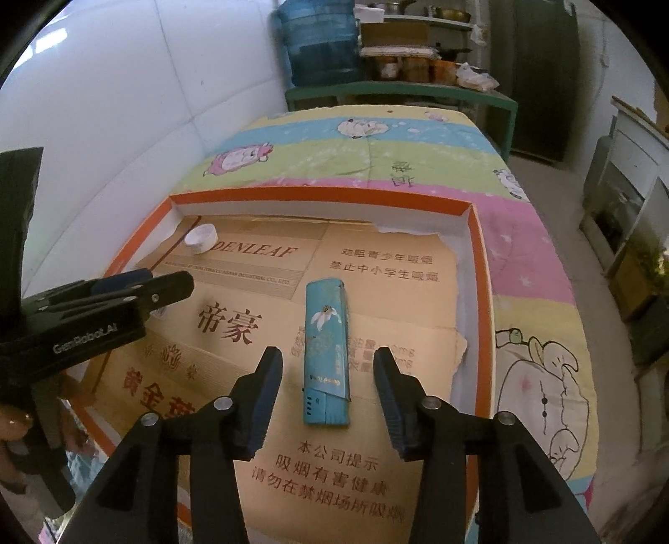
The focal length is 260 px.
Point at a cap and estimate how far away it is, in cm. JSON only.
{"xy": [201, 237], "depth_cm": 20.6}
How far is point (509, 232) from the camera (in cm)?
18.3
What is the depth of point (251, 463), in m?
0.106
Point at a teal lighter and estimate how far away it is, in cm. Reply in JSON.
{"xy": [327, 350], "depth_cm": 12.7}
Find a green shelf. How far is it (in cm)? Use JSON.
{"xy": [402, 90], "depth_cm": 63.5}
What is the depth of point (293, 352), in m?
0.141
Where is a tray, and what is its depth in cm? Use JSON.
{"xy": [481, 268], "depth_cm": 12.9}
